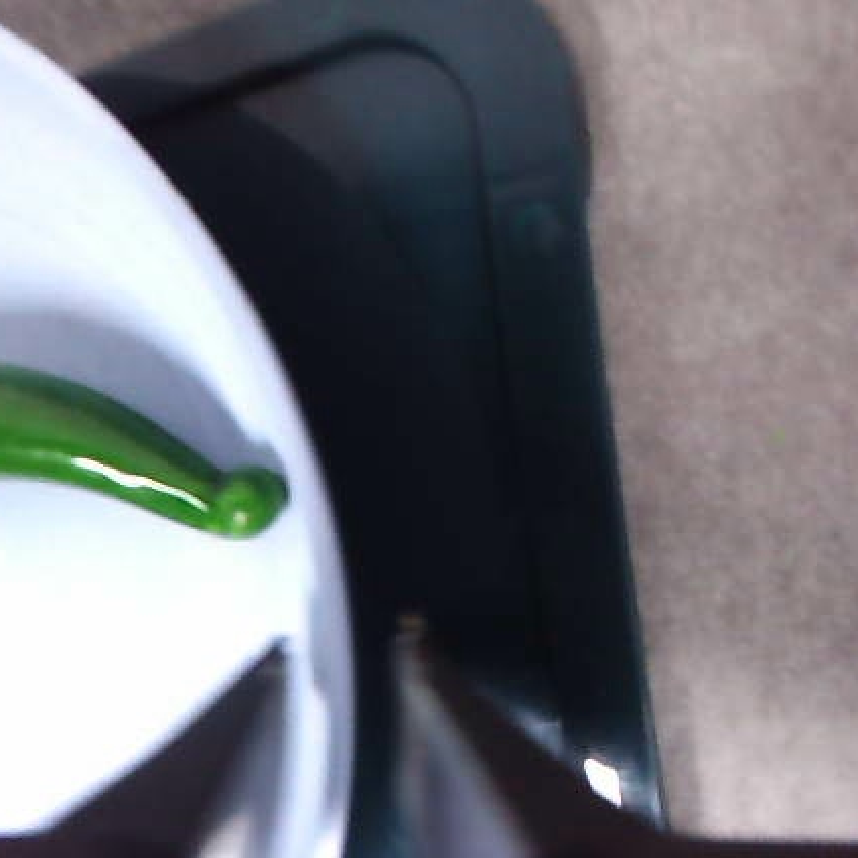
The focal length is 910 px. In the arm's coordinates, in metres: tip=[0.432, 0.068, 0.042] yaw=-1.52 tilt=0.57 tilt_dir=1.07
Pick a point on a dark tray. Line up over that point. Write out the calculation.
Dark tray: at (378, 155)
Spot straight below the gripper: (361, 697)
Error right in the picture ≈ -0.005 m
Error up in the picture ≈ 0.076 m
Picture right, in the arm's axes = (cos(yaw), sin(yaw)) = (cos(-1.52), sin(-1.52)) = (0.051, -0.999)
Picture up, in the arm's axes = (-sin(yaw), cos(yaw)) = (0.999, 0.051)
Move = error right * picture right + error up * picture up = -0.005 * (0.051, -0.999) + 0.076 * (0.999, 0.051) = (0.076, 0.009) m
Target = tip + move = (0.432, 0.068) + (0.076, 0.009) = (0.508, 0.077) m
Length of the move = sqrt(0.076^2 + 0.009^2) = 0.077 m
Lined up before the move (within 0.02 m)? 0.077 >= 0.02, so no
